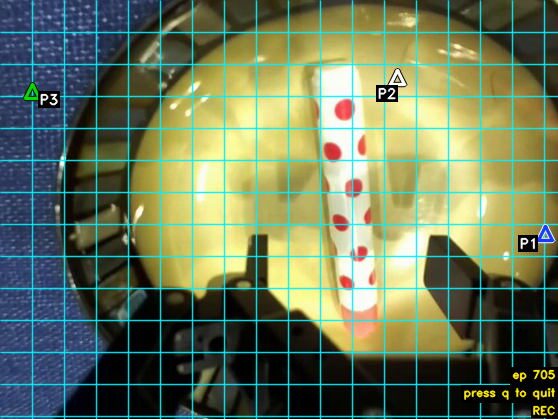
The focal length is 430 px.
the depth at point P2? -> 6.6 inches
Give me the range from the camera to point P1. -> 7.3 inches
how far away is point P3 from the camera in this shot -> 7.0 inches
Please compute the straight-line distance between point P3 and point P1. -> 8.9 inches
